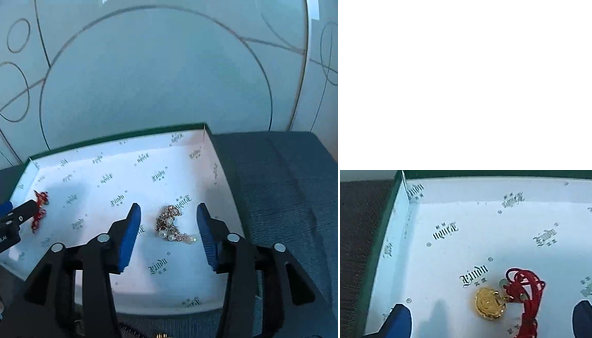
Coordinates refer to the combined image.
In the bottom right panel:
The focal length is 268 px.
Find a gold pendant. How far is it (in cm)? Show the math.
Pixel: (488, 303)
Edges: (475, 294), (503, 312)
Apparent size = √((503 − 475)² + (312 − 294)²) = 33 px
True size ≈ 2.0 cm
Depth = focal length × true size / apparent size = 268 × 2.0 / 33 = 16.2 cm
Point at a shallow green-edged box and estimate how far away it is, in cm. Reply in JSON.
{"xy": [577, 172], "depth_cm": 19.5}
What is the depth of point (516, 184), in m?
0.200
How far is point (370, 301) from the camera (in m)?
0.127
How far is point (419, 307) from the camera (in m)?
0.154
